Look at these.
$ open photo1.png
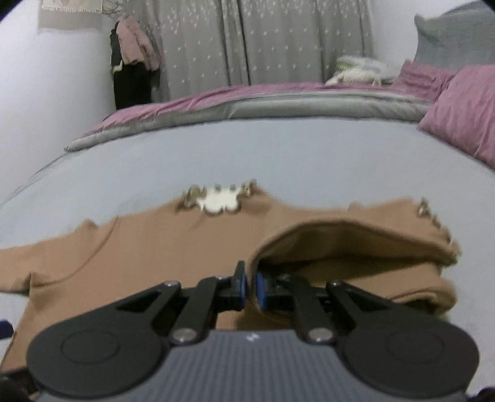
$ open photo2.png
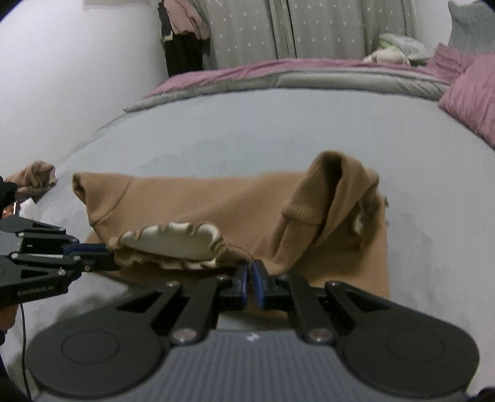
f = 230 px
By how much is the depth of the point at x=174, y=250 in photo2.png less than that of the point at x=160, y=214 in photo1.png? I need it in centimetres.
10.4
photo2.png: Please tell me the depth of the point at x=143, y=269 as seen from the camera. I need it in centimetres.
18.9
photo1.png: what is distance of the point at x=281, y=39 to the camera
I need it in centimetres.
169.5
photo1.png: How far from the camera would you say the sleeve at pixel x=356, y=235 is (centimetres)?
11.8
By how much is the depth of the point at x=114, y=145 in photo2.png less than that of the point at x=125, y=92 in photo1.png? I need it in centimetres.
116.4
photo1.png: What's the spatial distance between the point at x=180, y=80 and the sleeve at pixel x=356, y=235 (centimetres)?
246.2
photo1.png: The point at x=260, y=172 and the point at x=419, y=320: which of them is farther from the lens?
point at x=260, y=172
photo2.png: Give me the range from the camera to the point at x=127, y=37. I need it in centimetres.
163.2
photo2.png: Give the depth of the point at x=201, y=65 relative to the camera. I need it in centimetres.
227.2
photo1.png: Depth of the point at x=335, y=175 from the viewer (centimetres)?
32.6
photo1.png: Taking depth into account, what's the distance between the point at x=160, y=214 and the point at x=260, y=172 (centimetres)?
17.0
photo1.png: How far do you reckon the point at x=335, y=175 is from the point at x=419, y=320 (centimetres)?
29.9
